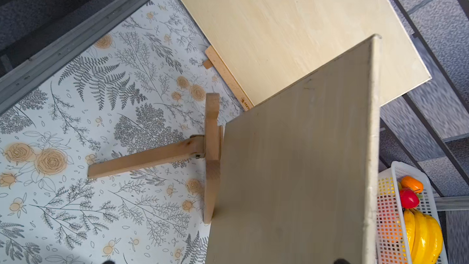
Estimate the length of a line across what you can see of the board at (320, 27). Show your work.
Physical size ≈ 38.4 cm
Endpoints: (200, 27), (403, 27)
Size in the image = 403 − 200 = 203 px
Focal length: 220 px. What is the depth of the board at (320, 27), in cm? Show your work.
Distance = focal length × physical size / size in the image = 220 × 38.4 / 203 = 41.6 cm
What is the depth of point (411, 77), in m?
0.400
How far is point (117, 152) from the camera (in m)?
0.398
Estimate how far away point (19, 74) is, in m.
0.383
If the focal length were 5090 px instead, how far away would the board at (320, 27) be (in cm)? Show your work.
Distance = focal length × physical size / size in the image = 5090 × 38.4 / 203 = 962.8 cm
